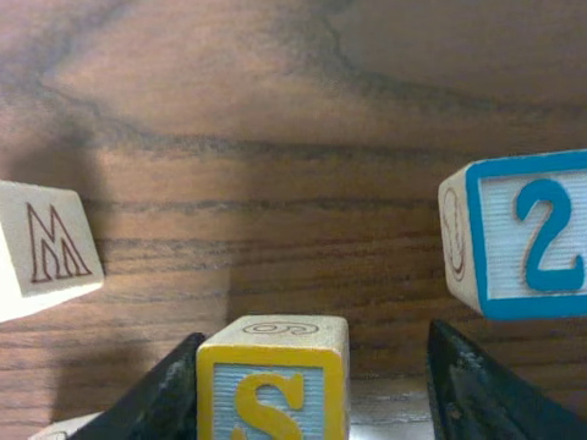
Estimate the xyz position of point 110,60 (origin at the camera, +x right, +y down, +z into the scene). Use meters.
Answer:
(-0.056, -0.049, 0.124)

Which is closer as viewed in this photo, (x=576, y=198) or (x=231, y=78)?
(x=576, y=198)

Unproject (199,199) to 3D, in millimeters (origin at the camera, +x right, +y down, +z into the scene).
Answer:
(-27, -6, 116)

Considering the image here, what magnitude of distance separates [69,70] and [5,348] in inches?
3.49

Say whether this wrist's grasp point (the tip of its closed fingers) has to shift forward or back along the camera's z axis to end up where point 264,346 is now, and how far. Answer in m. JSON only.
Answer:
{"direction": "back", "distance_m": 0.017}

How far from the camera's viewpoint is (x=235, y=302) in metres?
0.112

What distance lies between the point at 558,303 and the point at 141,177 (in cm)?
10.9

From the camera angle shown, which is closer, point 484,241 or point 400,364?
point 484,241

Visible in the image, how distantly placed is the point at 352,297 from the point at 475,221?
0.142 feet

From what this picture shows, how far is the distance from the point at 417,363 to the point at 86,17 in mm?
143

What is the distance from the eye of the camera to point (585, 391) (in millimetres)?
95

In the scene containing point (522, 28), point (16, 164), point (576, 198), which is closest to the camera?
point (576, 198)

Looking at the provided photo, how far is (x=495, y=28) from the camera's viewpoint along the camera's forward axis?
10.4 centimetres

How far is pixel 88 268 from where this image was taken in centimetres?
11.4

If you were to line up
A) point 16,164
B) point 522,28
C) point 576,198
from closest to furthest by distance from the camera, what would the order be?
point 576,198 < point 522,28 < point 16,164

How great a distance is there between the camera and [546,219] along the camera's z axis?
0.232ft

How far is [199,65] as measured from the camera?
4.65 inches

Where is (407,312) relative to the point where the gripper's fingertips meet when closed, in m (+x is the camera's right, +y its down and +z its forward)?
(0.027, -0.010, 0.009)

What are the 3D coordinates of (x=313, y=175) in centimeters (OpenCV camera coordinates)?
(0.6, -1.2, 11.0)

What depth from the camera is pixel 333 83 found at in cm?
11.1

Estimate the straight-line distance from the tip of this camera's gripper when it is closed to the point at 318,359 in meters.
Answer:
0.020

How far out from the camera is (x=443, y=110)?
0.344 ft

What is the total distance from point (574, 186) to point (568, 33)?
2.22 inches

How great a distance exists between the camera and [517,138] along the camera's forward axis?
0.101 meters

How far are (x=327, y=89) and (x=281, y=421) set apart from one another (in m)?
0.084

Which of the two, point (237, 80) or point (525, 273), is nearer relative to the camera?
point (525, 273)

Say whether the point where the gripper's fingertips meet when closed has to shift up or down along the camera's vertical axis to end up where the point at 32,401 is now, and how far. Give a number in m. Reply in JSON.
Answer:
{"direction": "down", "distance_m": 0.021}
